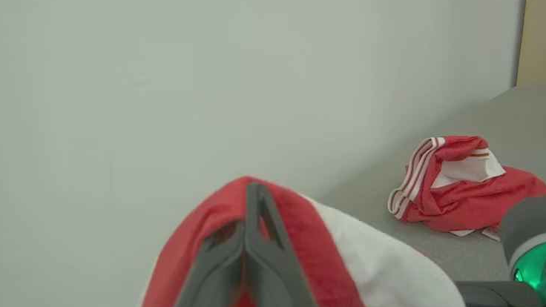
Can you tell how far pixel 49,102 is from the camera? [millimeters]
479
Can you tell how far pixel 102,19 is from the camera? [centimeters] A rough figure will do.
51
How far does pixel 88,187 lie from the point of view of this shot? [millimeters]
531
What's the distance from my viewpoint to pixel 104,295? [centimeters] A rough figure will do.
57
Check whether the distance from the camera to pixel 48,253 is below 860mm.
yes
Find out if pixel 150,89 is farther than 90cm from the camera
no
